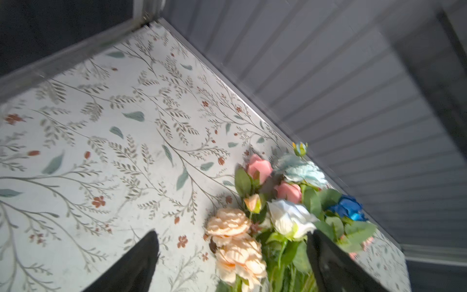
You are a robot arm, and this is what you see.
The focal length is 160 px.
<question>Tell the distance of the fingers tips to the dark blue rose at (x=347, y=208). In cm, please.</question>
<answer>The dark blue rose at (x=347, y=208) is located 29.8 centimetres from the end effector's fingertips.</answer>
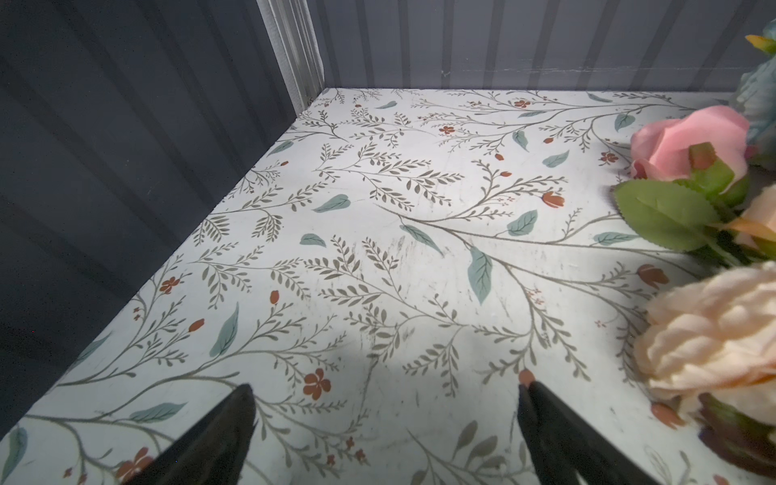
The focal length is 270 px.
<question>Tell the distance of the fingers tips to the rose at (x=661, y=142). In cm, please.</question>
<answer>The rose at (x=661, y=142) is located 22.9 centimetres from the end effector's fingertips.</answer>
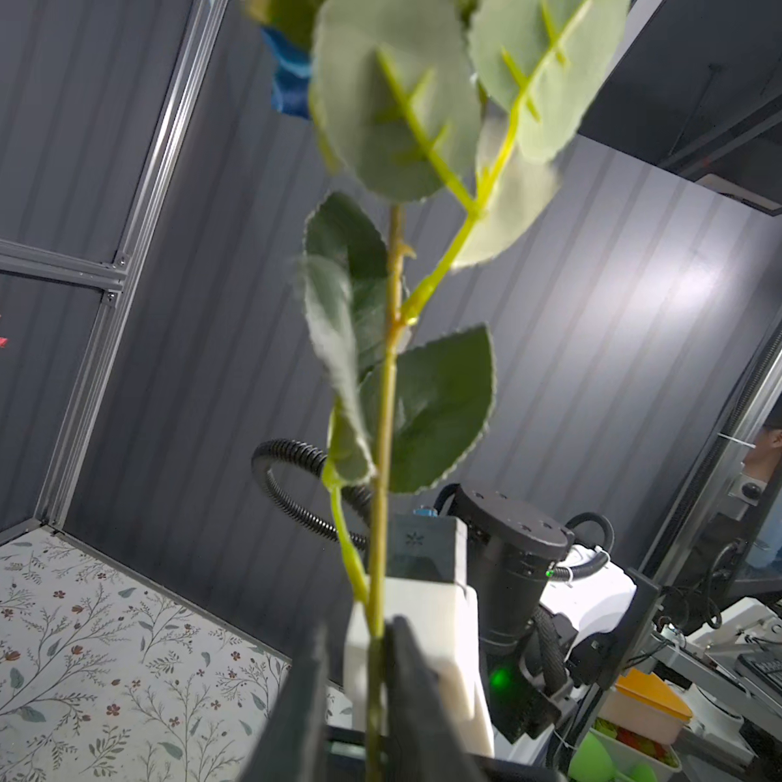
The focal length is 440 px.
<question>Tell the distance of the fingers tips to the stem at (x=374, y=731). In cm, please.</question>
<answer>The stem at (x=374, y=731) is located 2.9 centimetres from the end effector's fingertips.</answer>
